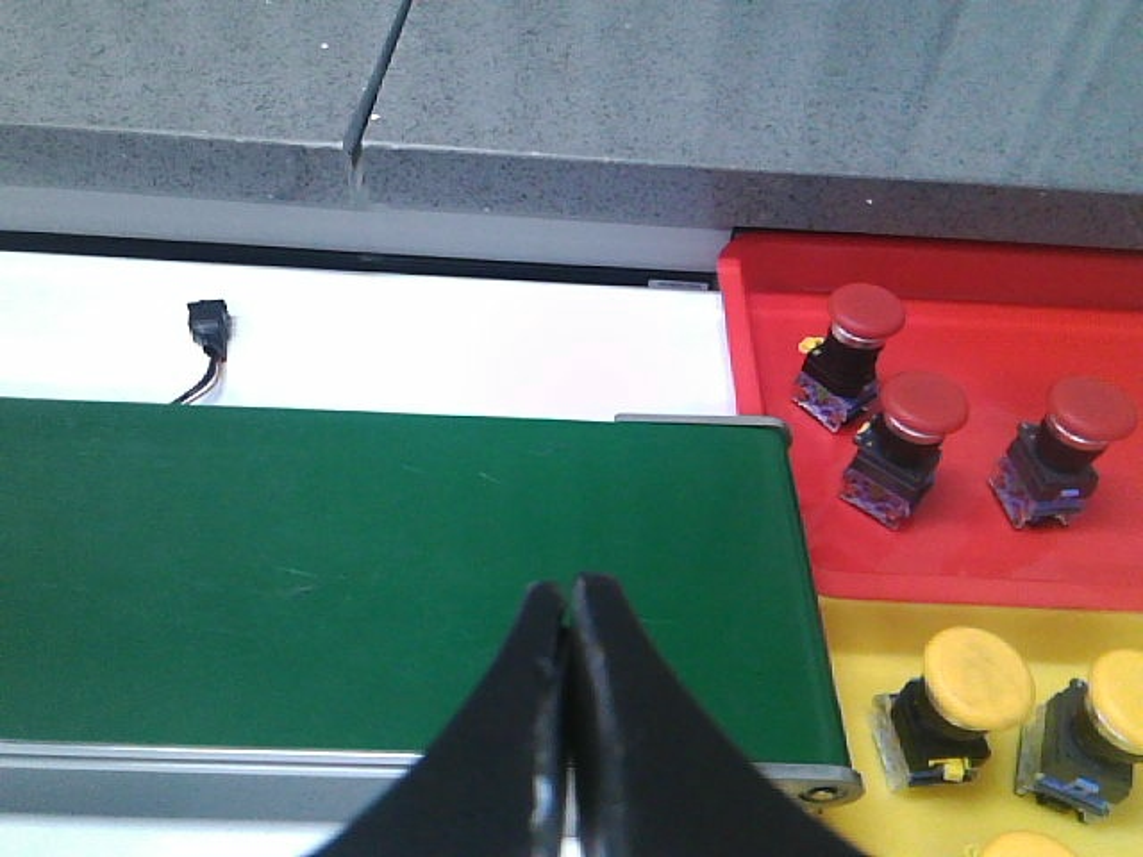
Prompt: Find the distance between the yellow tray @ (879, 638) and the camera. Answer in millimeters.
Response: 389mm from the camera.

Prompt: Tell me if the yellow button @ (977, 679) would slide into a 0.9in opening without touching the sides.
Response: no

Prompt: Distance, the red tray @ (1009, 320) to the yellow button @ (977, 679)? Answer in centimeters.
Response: Around 30.9cm, point to point.

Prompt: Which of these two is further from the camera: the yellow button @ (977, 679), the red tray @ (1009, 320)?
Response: The red tray, I'd say.

